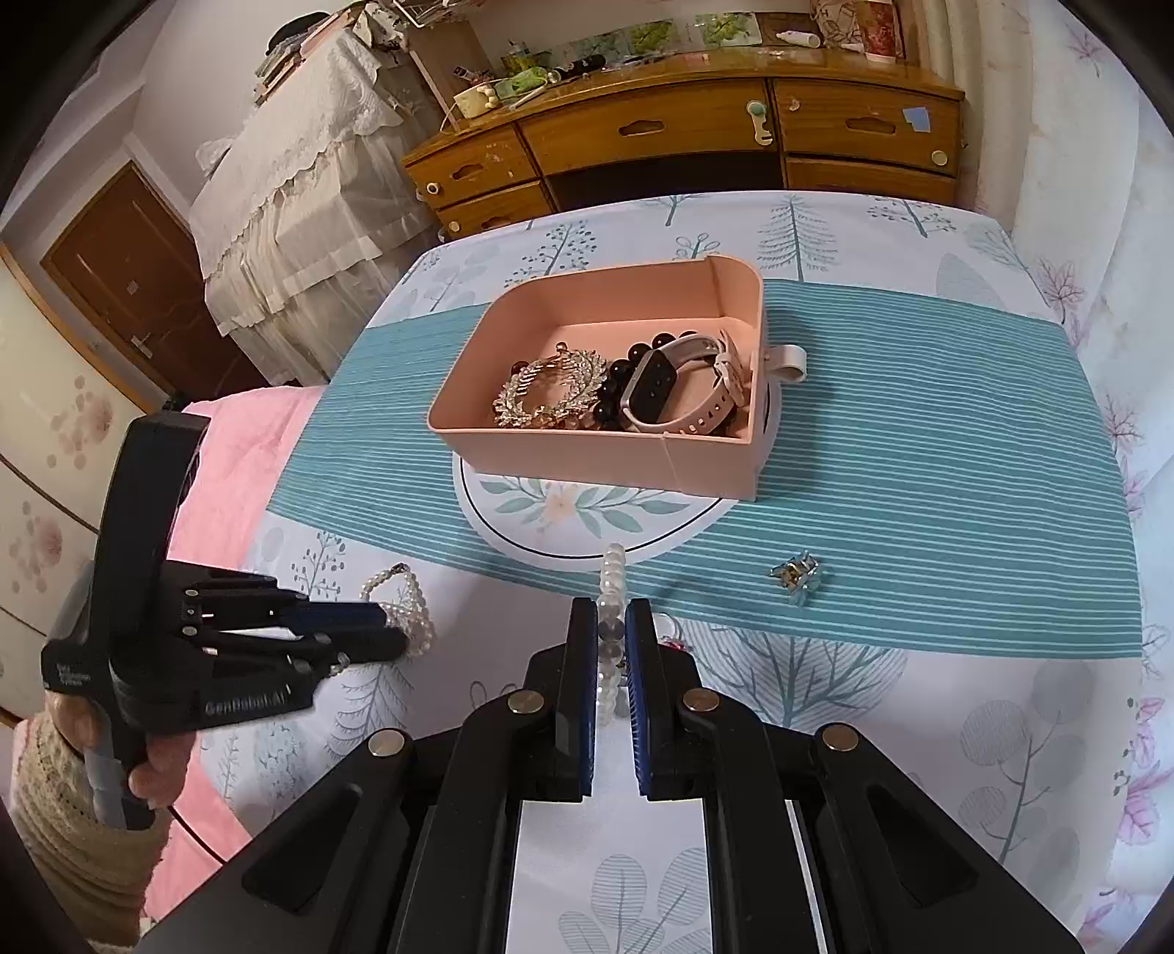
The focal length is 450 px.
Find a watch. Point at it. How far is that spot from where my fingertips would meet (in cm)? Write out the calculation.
Where the fingertips would meet: pixel (610, 629), depth ≈ 12.9 cm
Watch: pixel (646, 395), depth ≈ 22.9 cm
Ahead = object depth - fingertip depth = 22.9 - 12.9 = 10.0 cm
Right of the fingertips ≈ 1.9 cm
Down from the fingertips ≈ -9.4 cm
Straight-line distance = √(ahead² + right² + down²) = √(10.0² + 1.9² + (-9.4)²) = 13.9 cm
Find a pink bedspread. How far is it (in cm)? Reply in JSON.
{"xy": [254, 428], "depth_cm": 72.4}
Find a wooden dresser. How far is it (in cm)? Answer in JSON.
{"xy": [637, 137], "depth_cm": 63.9}
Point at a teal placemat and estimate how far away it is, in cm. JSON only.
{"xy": [943, 465], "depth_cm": 17.8}
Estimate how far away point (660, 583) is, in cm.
20.1
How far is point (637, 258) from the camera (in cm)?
32.5
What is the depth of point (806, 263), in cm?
26.7
